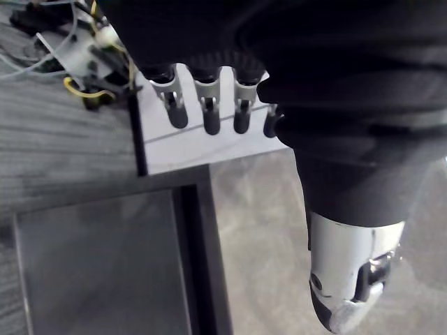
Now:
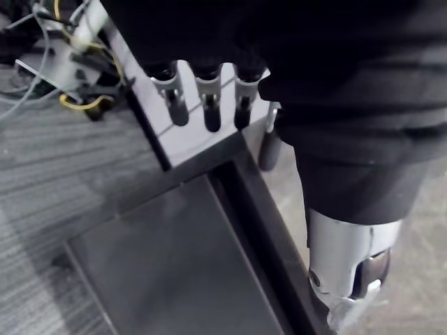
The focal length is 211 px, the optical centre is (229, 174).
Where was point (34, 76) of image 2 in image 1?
[48, 52]
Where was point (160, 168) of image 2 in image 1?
[136, 172]
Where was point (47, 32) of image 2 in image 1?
[77, 20]
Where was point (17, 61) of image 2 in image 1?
[37, 34]
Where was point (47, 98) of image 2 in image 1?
[51, 76]
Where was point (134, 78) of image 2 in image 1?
[142, 86]
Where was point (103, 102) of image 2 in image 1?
[104, 97]
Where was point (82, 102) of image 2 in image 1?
[83, 90]
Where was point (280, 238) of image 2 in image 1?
[213, 259]
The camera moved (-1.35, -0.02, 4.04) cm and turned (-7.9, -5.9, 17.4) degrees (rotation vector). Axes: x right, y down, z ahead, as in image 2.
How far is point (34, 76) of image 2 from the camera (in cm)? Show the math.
In image 1: (48, 52)
Lens distortion: small
With the camera's turn undone = (48, 52) rotated by (7.9, 5.9, -17.4) degrees = (41, 81)
Parallax in x = 41 − 34 = 7 px, too small to triangulate
Estimated depth ≈ 64.5 cm
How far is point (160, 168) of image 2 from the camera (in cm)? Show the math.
In image 1: (136, 172)
Lens distortion: small
With the camera's turn undone = (136, 172) rotated by (7.9, 5.9, -17.4) degrees = (160, 168)
Parallax in x = 160 − 160 = 0 px, too small to triangulate
Estimated depth ≈ 90.7 cm
